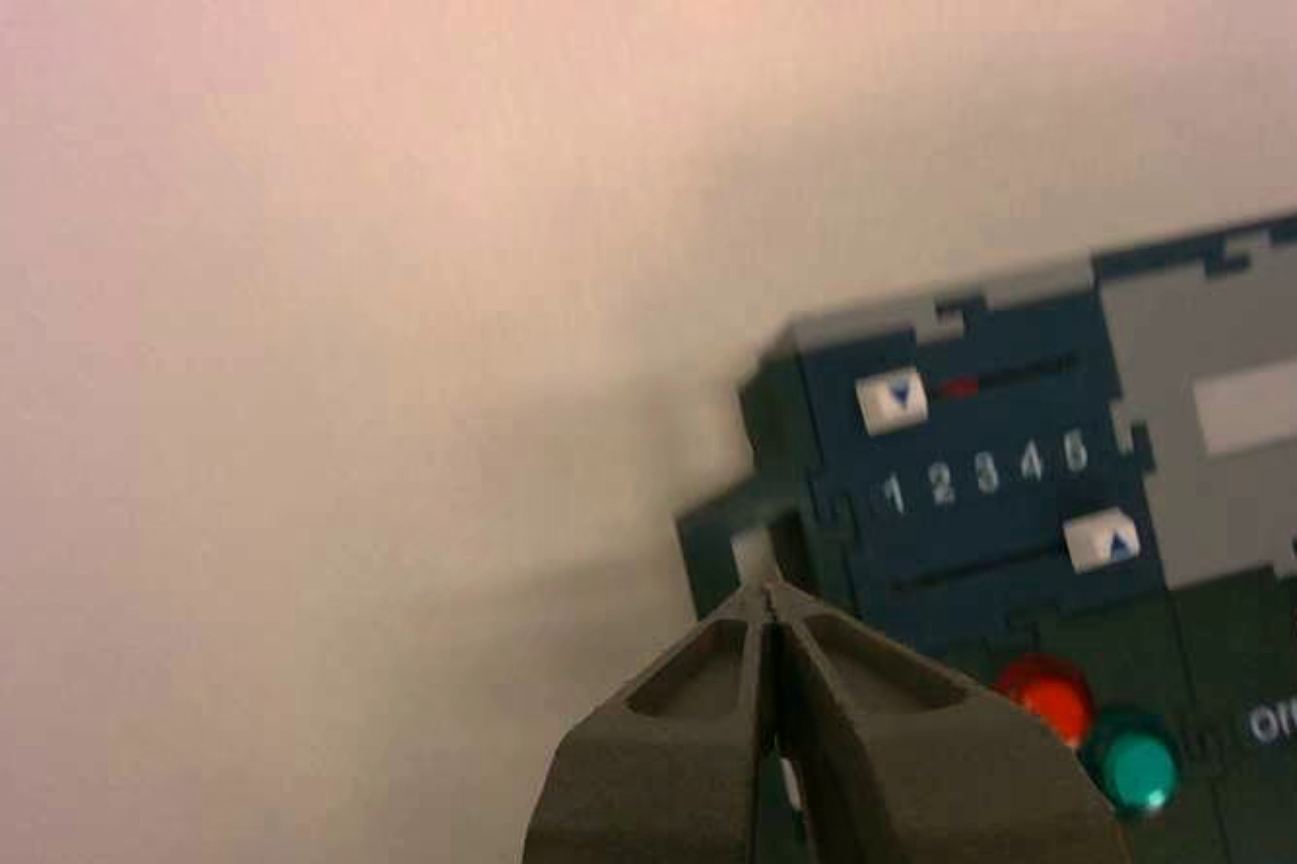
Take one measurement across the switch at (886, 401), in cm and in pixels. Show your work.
Physical span ~ 1.9 cm
Edges: (861, 408), (925, 392)
Span in pixels = sqrt((925 - 861)**2 + (408 - 392)**2) = 66 px
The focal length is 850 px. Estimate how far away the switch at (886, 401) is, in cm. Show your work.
Depth = focal length * physical span / span in pixels = 850 * 1.9 / 66 = 24.5 cm
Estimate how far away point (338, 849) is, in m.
0.328
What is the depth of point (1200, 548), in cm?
26.8
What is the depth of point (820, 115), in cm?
35.9
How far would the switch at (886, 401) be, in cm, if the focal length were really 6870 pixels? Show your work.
Depth = focal length * physical span / span in pixels = 6870 * 1.9 / 66 = 197.8 cm
